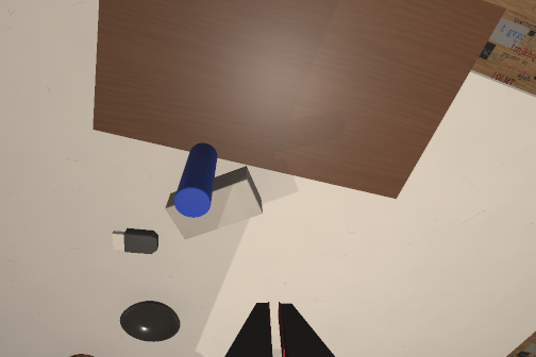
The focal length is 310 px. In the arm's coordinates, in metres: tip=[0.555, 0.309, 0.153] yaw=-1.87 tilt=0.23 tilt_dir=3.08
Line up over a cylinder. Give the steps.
Cylinder: at (197, 182)
Going straight down, the gripper lands at: (255, 151)
Error right in the image ≈ -0.050 m
Error up in the image ≈ 0.010 m (as if seen from straight overhead; perspective puts the point's pixel below the landing spot)
Image right, in the arm's axes = (cos(yaw), sin(yaw)) = (cos(-1.87), sin(-1.87)) = (-0.295, -0.956)
Image up, in the arm's axes = (-sin(yaw), cos(yaw)) = (0.956, -0.295)
Move = error right · image right + error up · image up = -0.050 · (-0.295, -0.956) + 0.010 · (0.956, -0.295) = (0.024, 0.045) m
New position = tip + move = (0.555, 0.309) + (0.024, 0.045) = (0.579, 0.354) m
Distance to move = √(0.024² + 0.045²) = 0.051 m
Lined up already (within 0.02 m)? 0.051 ≥ 0.02, so no
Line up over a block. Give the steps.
Block: at (224, 205)
Going straight down, the gripper lands at: (255, 151)
Error right in the image ≈ -0.031 m
Error up in the image ≈ -0.047 m
Image right, in the arm's axes = (cos(yaw), sin(yaw)) = (cos(-1.87), sin(-1.87)) = (-0.295, -0.956)
Image up, in the arm's axes = (-sin(yaw), cos(yaw)) = (0.956, -0.295)
Move = error right · image right + error up · image up = -0.031 · (-0.295, -0.956) + (-0.047) · (0.956, -0.295) = (-0.036, 0.044) m
New position = tip + move = (0.555, 0.309) + (-0.036, 0.044) = (0.519, 0.353) m
Distance to move = √((-0.036)² + 0.044²) = 0.057 m
Lined up already (within 0.02 m)? 0.057 ≥ 0.02, so no
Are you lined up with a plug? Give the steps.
Plug: at (135, 240)
Going straight down, the gripper lands at: (255, 151)
Error right in the image ≈ -0.136 m
Error up in the image ≈ -0.106 m
Image right, in the arm's axes = (cos(yaw), sin(yaw)) = (cos(-1.87), sin(-1.87)) = (-0.295, -0.956)
Image up, in the arm's axes = (-sin(yaw), cos(yaw)) = (0.956, -0.295)
Move = error right · image right + error up · image up = -0.136 · (-0.295, -0.956) + (-0.106) · (0.956, -0.295) = (-0.061, 0.161) m
New position = tip + move = (0.555, 0.309) + (-0.061, 0.161) = (0.494, 0.470) m
Distance to move = √((-0.061)² + 0.161²) = 0.172 m
Lined up (within 0.02 m)? 0.172 ≥ 0.02, so no
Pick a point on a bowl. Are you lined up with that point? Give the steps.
Bowl: at (150, 321)
Going straight down, the gripper lands at: (255, 151)
Error right in the image ≈ -0.142 m
Error up in the image ≈ -0.257 m
Image right, in the arm's axes = (cos(yaw), sin(yaw)) = (cos(-1.87), sin(-1.87)) = (-0.295, -0.956)
Image up, in the arm's axes = (-sin(yaw), cos(yaw)) = (0.956, -0.295)
Move = error right · image right + error up · image up = -0.142 · (-0.295, -0.956) + (-0.257) · (0.956, -0.295) = (-0.204, 0.212) m
New position = tip + move = (0.555, 0.309) + (-0.204, 0.212) = (0.351, 0.521) m
Distance to move = √((-0.204)² + 0.212²) = 0.294 m
Lined up (within 0.02 m)? 0.294 ≥ 0.02, so no
